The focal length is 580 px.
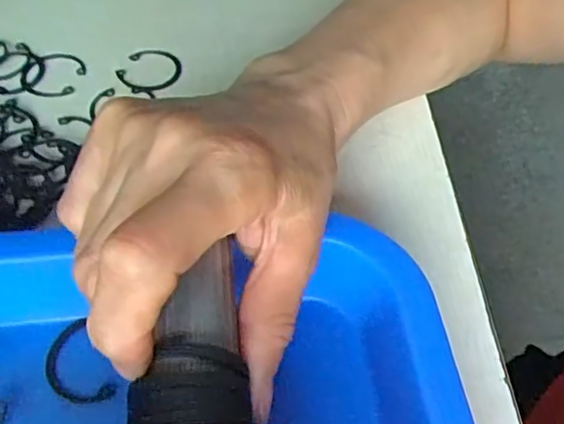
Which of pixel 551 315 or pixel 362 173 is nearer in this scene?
pixel 362 173

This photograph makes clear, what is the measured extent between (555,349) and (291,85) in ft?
3.174

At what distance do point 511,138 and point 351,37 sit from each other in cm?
113.6

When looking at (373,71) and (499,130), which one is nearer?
(373,71)

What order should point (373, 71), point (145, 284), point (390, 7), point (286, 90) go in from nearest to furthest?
1. point (145, 284)
2. point (286, 90)
3. point (373, 71)
4. point (390, 7)

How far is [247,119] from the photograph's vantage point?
0.621ft

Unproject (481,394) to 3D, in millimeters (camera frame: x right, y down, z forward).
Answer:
(79, 72, 228)

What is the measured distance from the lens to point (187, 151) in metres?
0.168

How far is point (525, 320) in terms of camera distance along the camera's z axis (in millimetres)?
1065

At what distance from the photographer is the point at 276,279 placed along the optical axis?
0.632 ft

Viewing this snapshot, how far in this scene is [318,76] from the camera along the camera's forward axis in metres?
0.236

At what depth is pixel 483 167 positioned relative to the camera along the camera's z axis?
124.9cm

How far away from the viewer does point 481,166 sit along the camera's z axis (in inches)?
49.23

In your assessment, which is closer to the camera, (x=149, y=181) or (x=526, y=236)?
(x=149, y=181)

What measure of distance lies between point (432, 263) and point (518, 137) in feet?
3.760

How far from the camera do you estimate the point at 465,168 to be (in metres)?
1.238

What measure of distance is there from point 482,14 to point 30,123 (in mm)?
249

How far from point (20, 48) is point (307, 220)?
0.781ft

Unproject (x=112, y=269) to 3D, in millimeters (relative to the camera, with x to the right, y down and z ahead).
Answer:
(-42, 14, 144)

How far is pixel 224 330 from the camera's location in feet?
0.592

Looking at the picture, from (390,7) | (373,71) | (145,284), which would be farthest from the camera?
(390,7)

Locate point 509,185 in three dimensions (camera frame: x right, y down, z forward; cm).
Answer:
(49.0, -5.7, 124.1)

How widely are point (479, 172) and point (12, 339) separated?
1.150 meters
